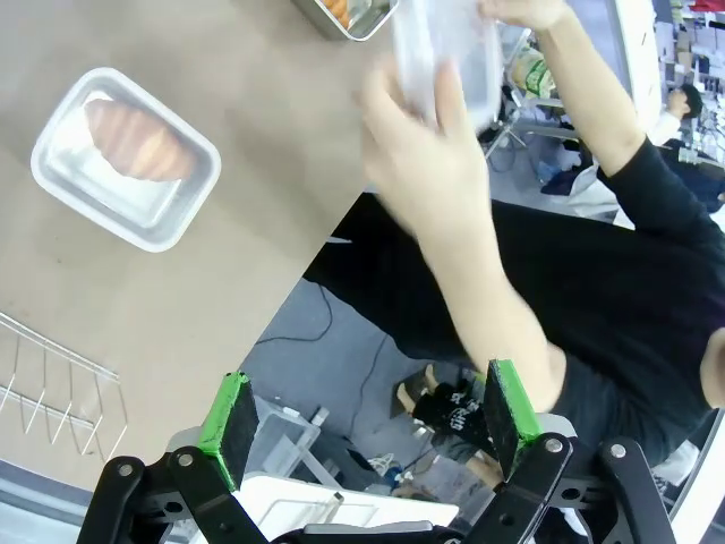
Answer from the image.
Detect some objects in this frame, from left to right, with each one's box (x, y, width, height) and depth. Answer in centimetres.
metal wire rack: [0, 313, 128, 149]; 42.5 cm
croissant: [85, 99, 111, 82]; 35.5 cm

